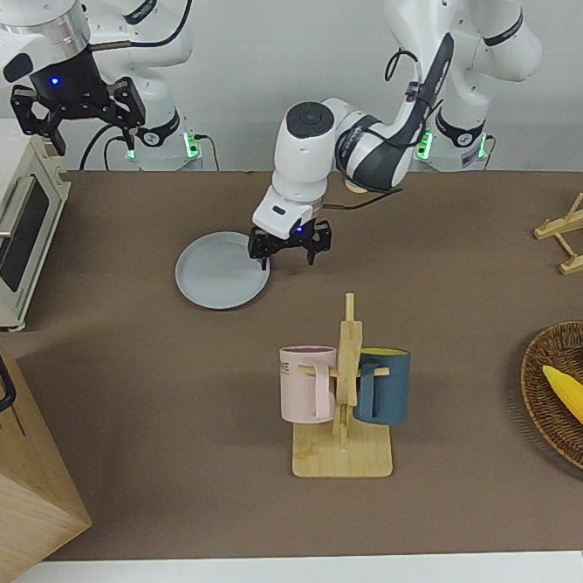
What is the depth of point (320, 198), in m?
0.856
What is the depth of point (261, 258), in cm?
98.3
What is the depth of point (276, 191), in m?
0.847
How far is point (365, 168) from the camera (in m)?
0.808
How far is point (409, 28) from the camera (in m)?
0.790
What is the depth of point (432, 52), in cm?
78.8
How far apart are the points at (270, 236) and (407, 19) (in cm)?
40.9
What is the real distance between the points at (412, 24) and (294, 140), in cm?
25.1
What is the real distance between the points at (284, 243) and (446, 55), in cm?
40.3
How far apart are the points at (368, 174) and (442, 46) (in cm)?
21.4
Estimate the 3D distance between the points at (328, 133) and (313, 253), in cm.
29.8
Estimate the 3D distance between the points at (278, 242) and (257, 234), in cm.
4.3
